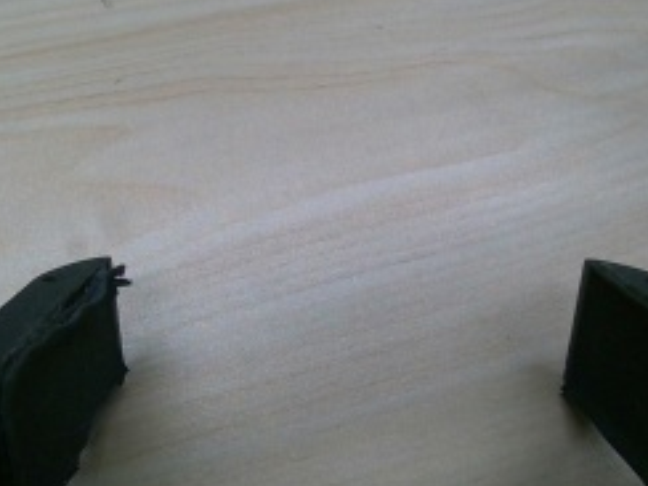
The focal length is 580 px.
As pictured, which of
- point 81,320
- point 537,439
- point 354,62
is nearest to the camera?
point 81,320

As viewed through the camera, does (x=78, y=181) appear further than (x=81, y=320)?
Yes

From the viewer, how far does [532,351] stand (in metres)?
0.126

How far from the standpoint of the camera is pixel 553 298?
133mm

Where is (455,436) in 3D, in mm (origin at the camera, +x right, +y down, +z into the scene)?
(26, 39, 116)

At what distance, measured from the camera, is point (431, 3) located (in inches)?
7.01

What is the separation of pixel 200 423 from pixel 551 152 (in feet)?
0.360

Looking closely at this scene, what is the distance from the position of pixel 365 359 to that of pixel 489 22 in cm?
11.2

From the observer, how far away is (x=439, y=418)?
0.117m

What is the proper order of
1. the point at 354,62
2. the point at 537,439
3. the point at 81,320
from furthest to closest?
the point at 354,62 → the point at 537,439 → the point at 81,320

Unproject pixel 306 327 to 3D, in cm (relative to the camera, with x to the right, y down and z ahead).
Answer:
(-0.4, 1.9, 12.5)

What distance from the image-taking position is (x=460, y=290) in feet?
0.433

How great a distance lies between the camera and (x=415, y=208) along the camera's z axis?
0.467 ft

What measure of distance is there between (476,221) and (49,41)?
0.418ft

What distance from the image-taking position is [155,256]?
132 mm

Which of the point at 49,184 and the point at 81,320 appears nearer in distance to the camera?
the point at 81,320

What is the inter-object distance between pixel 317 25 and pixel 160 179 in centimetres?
6.8

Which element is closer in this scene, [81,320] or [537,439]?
[81,320]

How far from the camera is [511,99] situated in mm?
160

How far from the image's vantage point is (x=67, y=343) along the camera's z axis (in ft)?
0.250

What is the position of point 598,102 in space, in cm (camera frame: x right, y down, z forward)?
(7.5, -3.8, 16.1)

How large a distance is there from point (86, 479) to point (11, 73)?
4.48 inches

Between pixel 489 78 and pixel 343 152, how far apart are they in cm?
4.9
